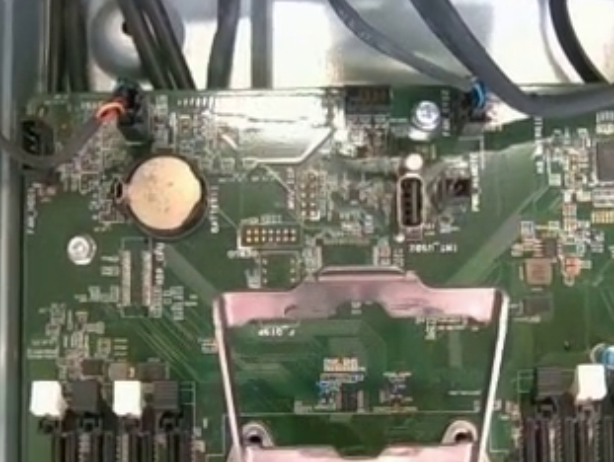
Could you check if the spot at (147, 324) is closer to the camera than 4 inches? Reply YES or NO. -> NO
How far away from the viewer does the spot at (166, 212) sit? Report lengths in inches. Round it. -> It's about 8 inches away.
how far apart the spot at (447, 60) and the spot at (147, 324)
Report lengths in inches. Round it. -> Somewhere around 5 inches.
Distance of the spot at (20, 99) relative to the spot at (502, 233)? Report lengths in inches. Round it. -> My estimate is 5 inches.
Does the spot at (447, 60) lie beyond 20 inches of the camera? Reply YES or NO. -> NO
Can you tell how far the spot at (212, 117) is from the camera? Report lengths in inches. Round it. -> I'd estimate 9 inches.
